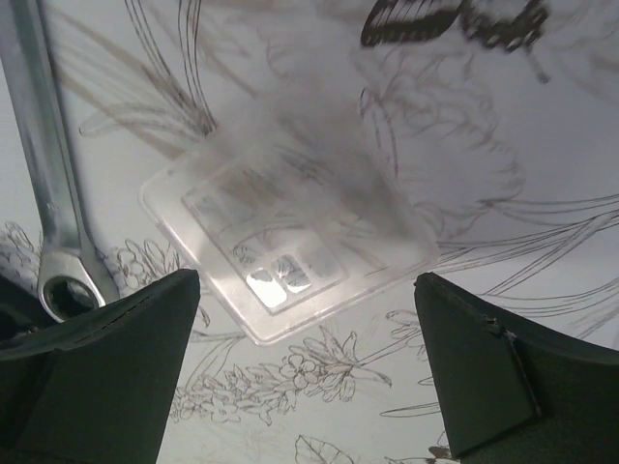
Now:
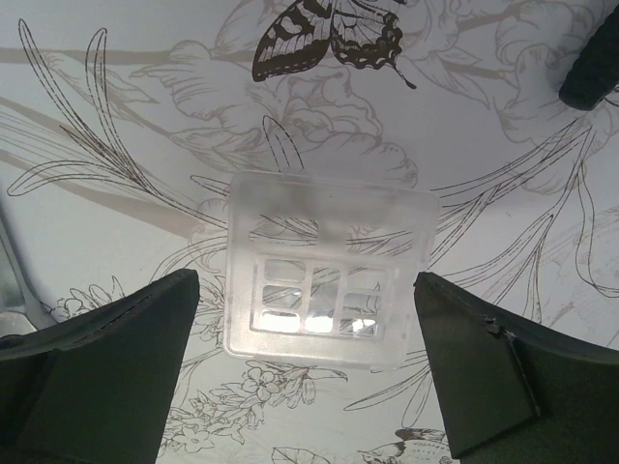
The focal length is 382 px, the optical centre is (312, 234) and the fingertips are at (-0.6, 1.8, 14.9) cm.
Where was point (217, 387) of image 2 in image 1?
[254, 365]
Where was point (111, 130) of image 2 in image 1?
[195, 79]
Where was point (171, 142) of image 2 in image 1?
[255, 102]
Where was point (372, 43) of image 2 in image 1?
[510, 20]
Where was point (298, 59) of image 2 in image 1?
[417, 27]
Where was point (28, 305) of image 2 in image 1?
[84, 250]
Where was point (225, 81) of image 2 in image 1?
[328, 43]
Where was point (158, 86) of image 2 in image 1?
[253, 38]
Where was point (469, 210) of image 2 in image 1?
[574, 233]
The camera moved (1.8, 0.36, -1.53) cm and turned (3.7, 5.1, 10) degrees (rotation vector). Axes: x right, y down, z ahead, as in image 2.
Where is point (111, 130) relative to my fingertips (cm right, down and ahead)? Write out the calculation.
Match in image 1: (195, 79)
Lens distortion: small
With the camera's turn undone = (195, 79) rotated by (-3.7, -5.1, -10) degrees = (136, 128)
Parallax in x = 136 - 111 = 25 px
Pixels from centre = 136 - 312 = -176 px
Depth = (focal length * move right - pixels from centre * move ahead) / parallax = (382 * 1.8 - (-176) * (-1.53)) / 25 = (687.6 - 269.28) / 25 = 418.32 / 25 = 16.7 cm
Right of the camera: about -8.9 cm
Down from the camera: about -4.6 cm
From the fingertips = (right, down, depth) - fingertips = (-8.9, -4.6, 16.7) - (-0.6, 1.8, 14.9) = (-8.3, -6.4, 1.8) cm
Between the fingers? no
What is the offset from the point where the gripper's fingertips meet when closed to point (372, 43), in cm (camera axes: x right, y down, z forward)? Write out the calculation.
Match in image 1: (510, 20)
Lens distortion: small
With the camera's turn undone = (510, 20) rotated by (-3.7, -5.1, -10) degrees = (428, 32)
Parallax in x = 428 - 372 = 56 px
Pixels from centre = 428 - 312 = 116 px
Depth = (focal length * move right - pixels from centre * move ahead) / parallax = (382 * 1.8 - 116 * (-1.53)) / 56 = (687.6 - (-177.48)) / 56 = 865.08 / 56 = 15.4 cm
Right of the camera = (x - centre x) * depth / focal length = (372 - 312) * 15.4 / 382 = 2.4 cm
Down from the camera = (y - centre y) * depth / focal length = (43 - 234) * 15.4 / 382 = -7.7 cm
From the fingertips = (right, down, depth) - fingertips = (2.4, -7.7, 15.4) - (-0.6, 1.8, 14.9) = (3.0, -9.5, 0.5) cm
Between the fingers? no
